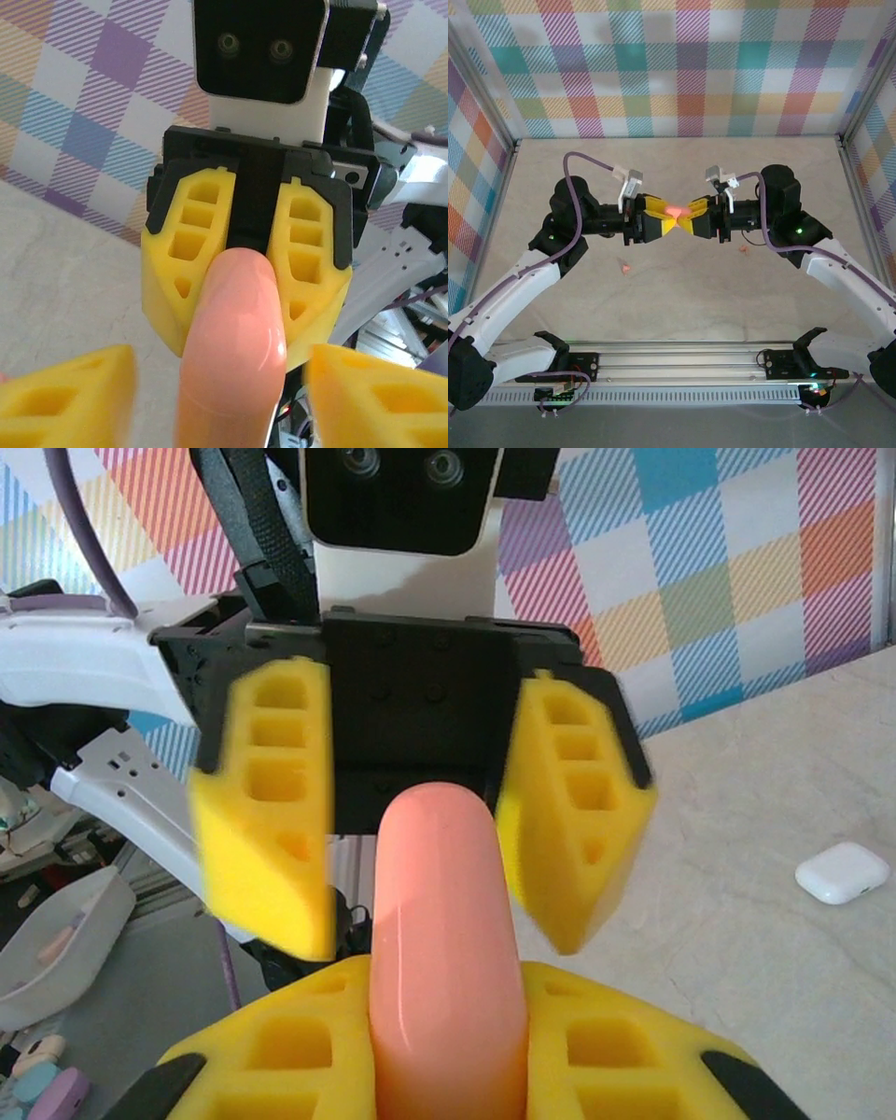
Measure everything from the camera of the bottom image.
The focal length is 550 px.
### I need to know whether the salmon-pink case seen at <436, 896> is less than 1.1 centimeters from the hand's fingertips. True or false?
false

